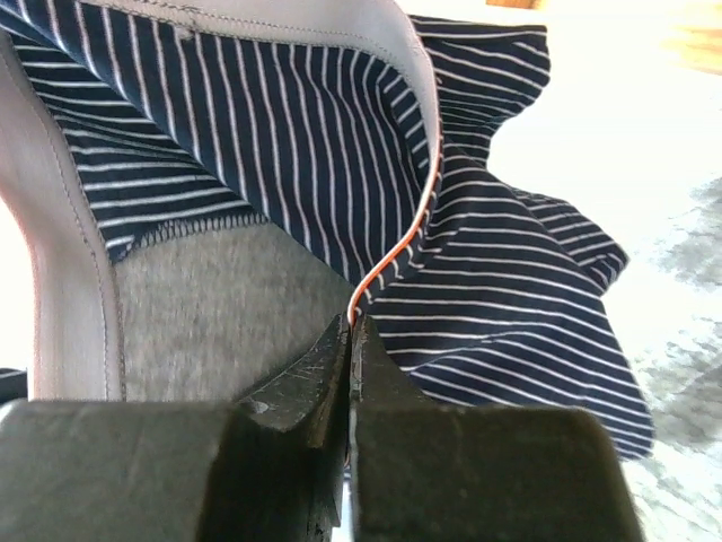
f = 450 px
distance camera the spot at (636, 232)
In millimeters, please.
Answer:
293
Give me the depth of the spot at (331, 67). In millimeters, please.
Answer:
157
camera to the spot at (606, 156) distance pls
In millimeters, please.
Answer:
314
Camera distance of the spot at (278, 207) in millimeters?
Answer:
151
how far is it the spot at (413, 368) to the spot at (309, 72)
In millimeters, please.
Answer:
109
Please report the distance between the lens and the spot at (309, 72). In millimeters, please.
Answer:
154
